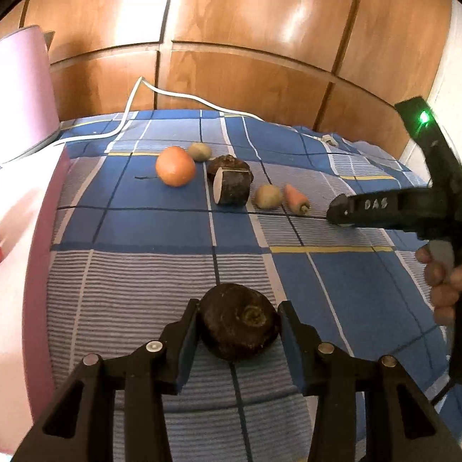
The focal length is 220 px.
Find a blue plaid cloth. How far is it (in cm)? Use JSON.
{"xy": [156, 220], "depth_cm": 17.3}
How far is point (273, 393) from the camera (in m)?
0.10
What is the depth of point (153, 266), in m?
0.14
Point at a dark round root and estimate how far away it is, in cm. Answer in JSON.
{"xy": [239, 329], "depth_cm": 9.7}
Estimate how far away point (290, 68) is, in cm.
35.6
